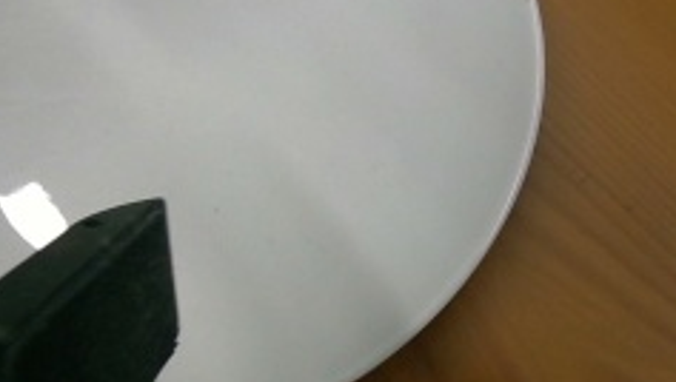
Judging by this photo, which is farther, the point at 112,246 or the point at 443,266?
the point at 443,266

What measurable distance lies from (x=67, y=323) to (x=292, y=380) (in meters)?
0.085

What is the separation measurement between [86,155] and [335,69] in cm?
7.7

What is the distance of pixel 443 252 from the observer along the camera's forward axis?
0.153 meters

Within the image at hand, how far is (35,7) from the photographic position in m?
0.209

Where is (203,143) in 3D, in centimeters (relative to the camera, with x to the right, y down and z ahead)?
(-3.8, -1.4, 18.5)

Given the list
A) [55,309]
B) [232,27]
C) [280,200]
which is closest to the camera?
[55,309]

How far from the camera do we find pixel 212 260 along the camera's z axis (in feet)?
0.565

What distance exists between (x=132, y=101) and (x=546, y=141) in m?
0.123

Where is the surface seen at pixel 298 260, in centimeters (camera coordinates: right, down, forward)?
(-1.0, 1.9, 16.7)

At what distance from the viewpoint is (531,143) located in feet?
0.505

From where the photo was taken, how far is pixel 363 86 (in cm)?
18.2

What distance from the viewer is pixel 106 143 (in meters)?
0.190

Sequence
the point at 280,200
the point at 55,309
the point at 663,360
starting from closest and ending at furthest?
the point at 55,309 → the point at 663,360 → the point at 280,200

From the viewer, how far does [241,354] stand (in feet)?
0.515

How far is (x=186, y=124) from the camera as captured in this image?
18.8 centimetres

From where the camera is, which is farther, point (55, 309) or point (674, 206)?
point (674, 206)

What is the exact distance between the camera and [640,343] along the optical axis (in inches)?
5.85

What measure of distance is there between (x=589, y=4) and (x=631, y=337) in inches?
3.97

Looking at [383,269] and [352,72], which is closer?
[383,269]

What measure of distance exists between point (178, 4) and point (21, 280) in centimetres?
14.8

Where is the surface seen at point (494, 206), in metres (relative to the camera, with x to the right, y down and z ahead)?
(0.039, 0.004, 0.152)

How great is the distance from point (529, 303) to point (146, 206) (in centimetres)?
10.5
